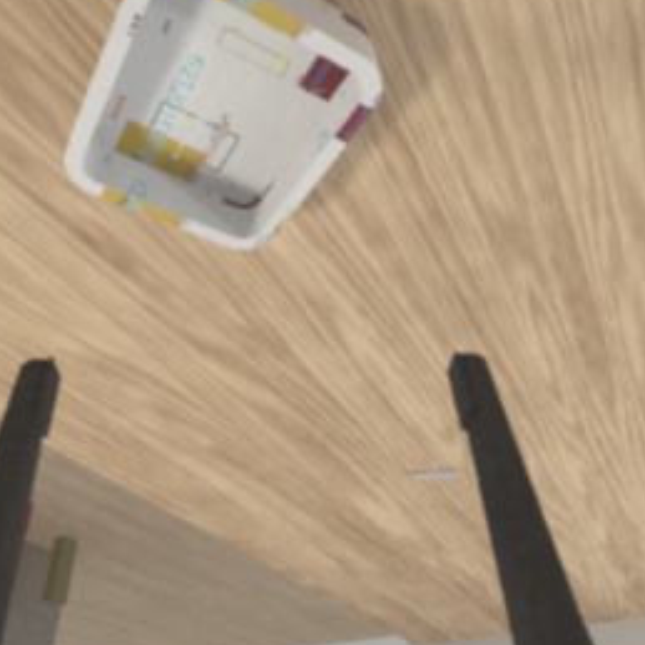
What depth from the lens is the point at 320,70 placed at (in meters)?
0.214

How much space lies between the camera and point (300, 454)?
44.9 cm

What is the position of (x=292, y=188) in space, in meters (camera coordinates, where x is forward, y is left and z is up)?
(0.229, 0.012, 0.050)

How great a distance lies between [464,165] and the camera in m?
0.256

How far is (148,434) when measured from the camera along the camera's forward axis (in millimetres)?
414

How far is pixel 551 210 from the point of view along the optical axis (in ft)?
0.917

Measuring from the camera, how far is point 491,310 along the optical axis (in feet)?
1.089

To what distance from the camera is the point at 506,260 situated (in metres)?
0.303

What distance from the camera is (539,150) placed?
0.831 ft
